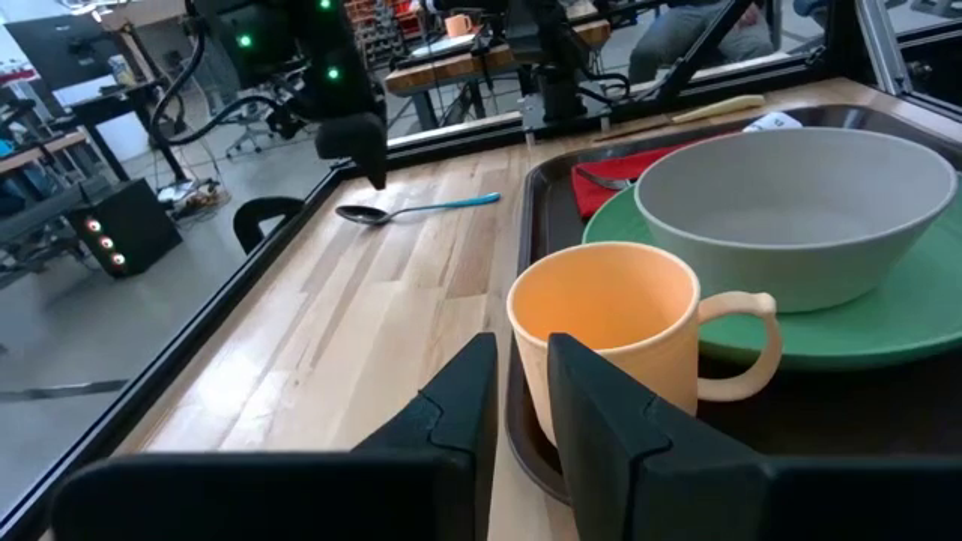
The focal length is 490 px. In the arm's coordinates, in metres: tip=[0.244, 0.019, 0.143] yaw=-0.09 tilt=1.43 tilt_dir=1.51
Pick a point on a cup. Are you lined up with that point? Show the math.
Cup: at (609, 292)
Going straight down, the gripper lands: below the picture
Gap right in the picture ≈ 0.039 m
Gap up in the picture ≈ 0.133 m
Picture right, in the arm's axes = (cos(yaw), sin(yaw)) = (cos(-0.09), sin(-0.09)) = (0.996, -0.090)
Picture up, in the arm's axes = (-sin(yaw), cos(yaw)) = (0.090, 0.996)
Move = gap right × picture right + gap up × picture up = 0.039 × (0.996, -0.090) + 0.133 × (0.090, 0.996) = (0.051, 0.129) m
Goal = tip + move = (0.244, 0.019) + (0.051, 0.129) = (0.295, 0.148) m
Distance to move = √(0.051² + 0.129²) = 0.139 m
Lined up (within 0.02 m)? 0.139 ≥ 0.02, so no
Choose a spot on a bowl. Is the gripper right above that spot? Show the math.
Bowl: at (789, 209)
Going straight down, the gripper lands: below the picture
Gap right in the picture ≈ 0.198 m
Gap up in the picture ≈ 0.255 m
Picture right, in the arm's axes = (cos(yaw), sin(yaw)) = (cos(-0.09), sin(-0.09)) = (0.996, -0.090)
Picture up, in the arm's axes = (-sin(yaw), cos(yaw)) = (0.090, 0.996)
Move = gap right × picture right + gap up × picture up = 0.198 × (0.996, -0.090) + 0.255 × (0.090, 0.996) = (0.220, 0.236) m
Goal = tip + move = (0.244, 0.019) + (0.220, 0.236) = (0.464, 0.255) m
Distance to move = √(0.220² + 0.236²) = 0.323 m
Lined up (within 0.02 m)? 0.323 ≥ 0.02, so no
